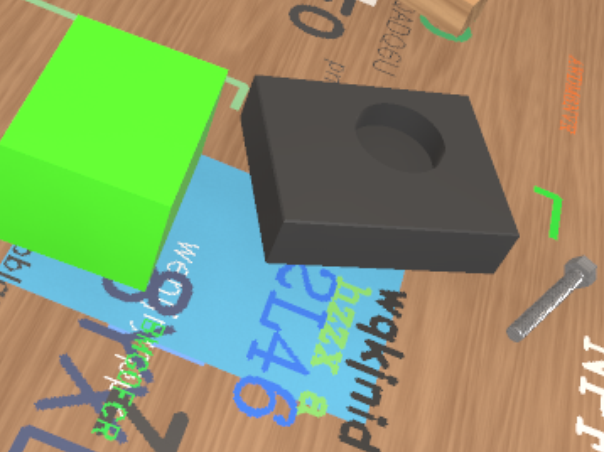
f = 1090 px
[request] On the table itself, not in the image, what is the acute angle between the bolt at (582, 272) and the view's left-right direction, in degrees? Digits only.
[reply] 47
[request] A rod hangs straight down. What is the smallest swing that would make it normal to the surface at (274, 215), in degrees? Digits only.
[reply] 89
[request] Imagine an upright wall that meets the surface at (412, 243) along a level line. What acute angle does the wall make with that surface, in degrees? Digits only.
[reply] 0
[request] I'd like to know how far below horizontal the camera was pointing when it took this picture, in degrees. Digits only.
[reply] 47
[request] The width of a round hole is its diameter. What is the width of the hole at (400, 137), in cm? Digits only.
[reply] 3
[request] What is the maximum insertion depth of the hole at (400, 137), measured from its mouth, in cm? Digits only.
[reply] 1
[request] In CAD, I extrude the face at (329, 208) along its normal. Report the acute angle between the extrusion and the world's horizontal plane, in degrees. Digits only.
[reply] 90
